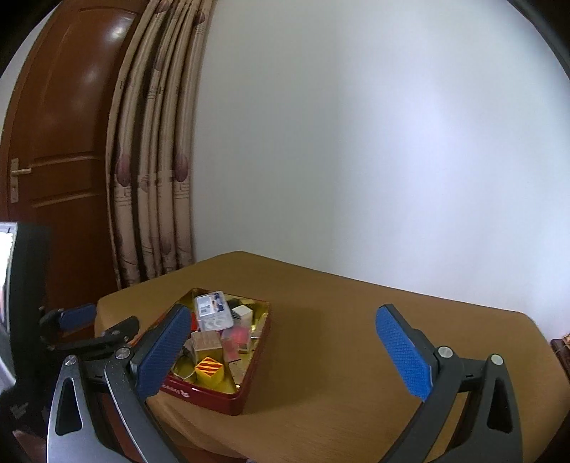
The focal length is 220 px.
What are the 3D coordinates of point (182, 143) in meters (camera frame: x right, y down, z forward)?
(-0.476, -0.462, 0.852)

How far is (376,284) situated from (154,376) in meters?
0.71

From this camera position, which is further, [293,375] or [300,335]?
[300,335]

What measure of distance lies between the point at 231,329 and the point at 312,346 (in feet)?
0.50

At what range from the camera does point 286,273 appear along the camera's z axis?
27.93 inches

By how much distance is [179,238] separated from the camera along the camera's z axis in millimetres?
958

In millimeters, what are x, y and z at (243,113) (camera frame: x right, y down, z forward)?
(-168, -509, 732)

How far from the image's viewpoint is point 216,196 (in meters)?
0.89

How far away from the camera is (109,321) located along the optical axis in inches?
13.21

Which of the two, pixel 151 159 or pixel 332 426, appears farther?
pixel 151 159

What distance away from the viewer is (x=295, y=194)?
725mm

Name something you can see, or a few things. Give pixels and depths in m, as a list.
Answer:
- yellow-and-red striped cube [210, 370]: 0.254 m

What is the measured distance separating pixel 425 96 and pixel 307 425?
813 millimetres

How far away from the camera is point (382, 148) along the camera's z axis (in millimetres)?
559

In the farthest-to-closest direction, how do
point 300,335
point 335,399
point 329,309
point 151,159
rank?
point 151,159
point 329,309
point 300,335
point 335,399

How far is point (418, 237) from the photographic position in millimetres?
579

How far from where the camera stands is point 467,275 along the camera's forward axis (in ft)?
1.70

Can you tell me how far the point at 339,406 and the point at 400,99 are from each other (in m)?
0.75
